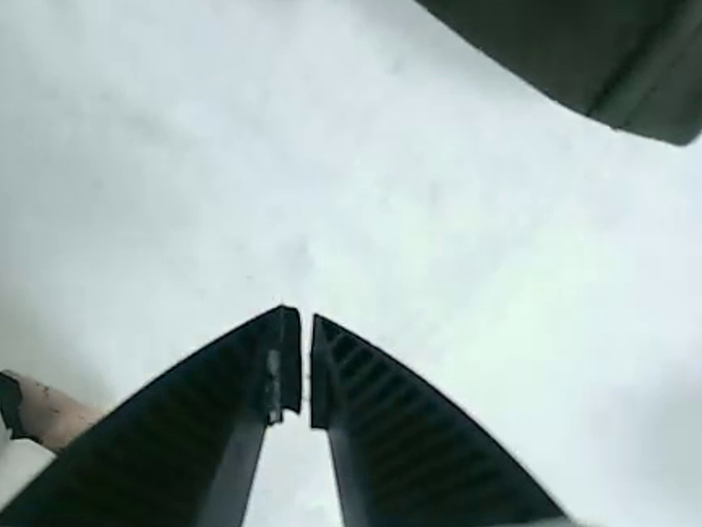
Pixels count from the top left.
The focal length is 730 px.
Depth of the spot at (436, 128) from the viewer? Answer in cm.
17.8 cm.
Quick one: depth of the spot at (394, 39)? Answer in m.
0.167 m.
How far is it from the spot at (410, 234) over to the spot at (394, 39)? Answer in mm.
53 mm.
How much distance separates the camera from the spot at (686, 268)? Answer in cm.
19.3 cm.
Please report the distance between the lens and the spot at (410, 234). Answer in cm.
19.6 cm.
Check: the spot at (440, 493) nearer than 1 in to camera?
No.
